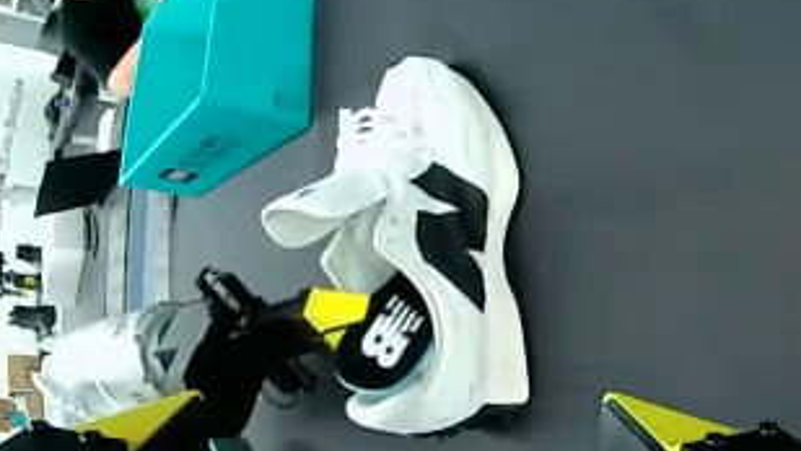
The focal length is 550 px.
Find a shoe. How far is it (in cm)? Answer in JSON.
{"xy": [447, 250], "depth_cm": 35.1}
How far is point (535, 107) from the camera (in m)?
0.391
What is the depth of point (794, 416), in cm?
22.6
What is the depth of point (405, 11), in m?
0.524
